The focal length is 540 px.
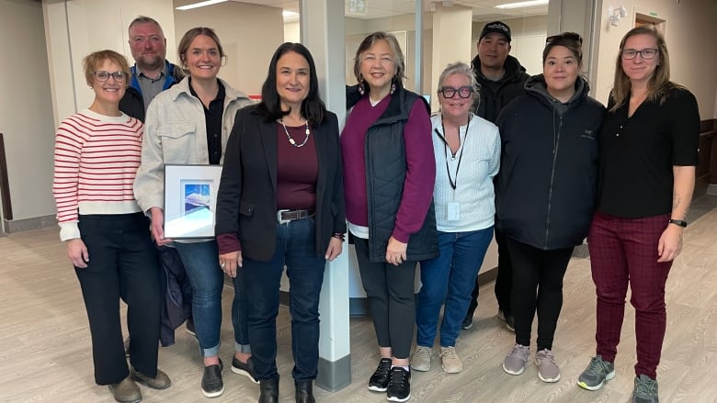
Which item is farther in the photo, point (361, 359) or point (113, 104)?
point (361, 359)

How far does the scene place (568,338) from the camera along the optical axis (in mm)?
2977

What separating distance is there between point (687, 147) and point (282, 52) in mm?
1520

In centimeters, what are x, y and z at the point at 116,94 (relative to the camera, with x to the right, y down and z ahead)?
(-95, -42, 213)

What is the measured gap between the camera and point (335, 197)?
2117 mm

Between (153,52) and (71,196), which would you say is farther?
(153,52)

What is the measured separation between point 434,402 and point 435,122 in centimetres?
123

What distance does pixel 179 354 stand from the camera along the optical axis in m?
2.83

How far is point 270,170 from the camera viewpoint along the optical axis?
1.95 metres

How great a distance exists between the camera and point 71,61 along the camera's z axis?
5059 millimetres

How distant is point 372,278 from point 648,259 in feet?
3.63

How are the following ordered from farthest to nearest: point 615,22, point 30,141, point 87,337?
1. point 30,141
2. point 615,22
3. point 87,337

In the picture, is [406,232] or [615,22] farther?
[615,22]

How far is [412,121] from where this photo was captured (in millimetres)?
2137

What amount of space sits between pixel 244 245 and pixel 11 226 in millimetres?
4491

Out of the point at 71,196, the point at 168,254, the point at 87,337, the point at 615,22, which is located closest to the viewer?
the point at 71,196

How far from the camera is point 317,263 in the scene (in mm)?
2139

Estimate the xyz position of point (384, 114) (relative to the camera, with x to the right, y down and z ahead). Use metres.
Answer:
(0.10, -0.34, 2.13)

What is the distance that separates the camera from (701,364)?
2.66 metres

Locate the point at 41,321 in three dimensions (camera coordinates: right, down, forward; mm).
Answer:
(-1903, 724, 3250)

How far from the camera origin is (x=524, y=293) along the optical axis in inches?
98.7

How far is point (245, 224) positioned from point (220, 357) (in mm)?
1077

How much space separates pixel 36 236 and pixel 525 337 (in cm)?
477
